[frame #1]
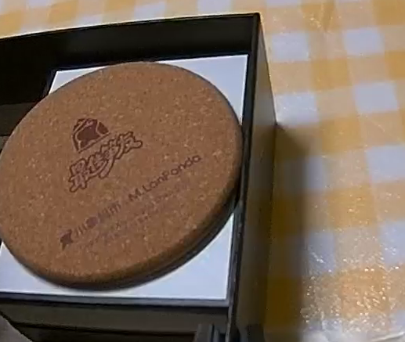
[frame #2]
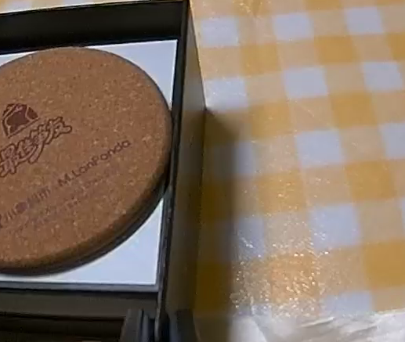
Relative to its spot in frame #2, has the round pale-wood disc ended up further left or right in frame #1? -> right
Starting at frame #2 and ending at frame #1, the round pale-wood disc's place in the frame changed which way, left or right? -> right
